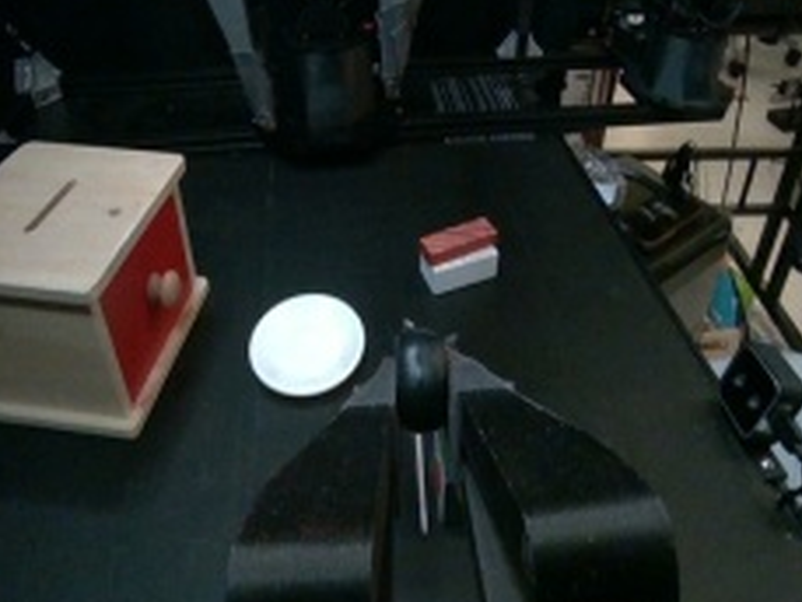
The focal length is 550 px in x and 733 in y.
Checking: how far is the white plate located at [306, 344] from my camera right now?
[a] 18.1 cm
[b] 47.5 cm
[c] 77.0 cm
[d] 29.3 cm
[b]
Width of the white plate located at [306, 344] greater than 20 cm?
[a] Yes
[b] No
[b]
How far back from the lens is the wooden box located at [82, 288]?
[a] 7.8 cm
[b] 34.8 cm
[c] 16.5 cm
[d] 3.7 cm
[b]
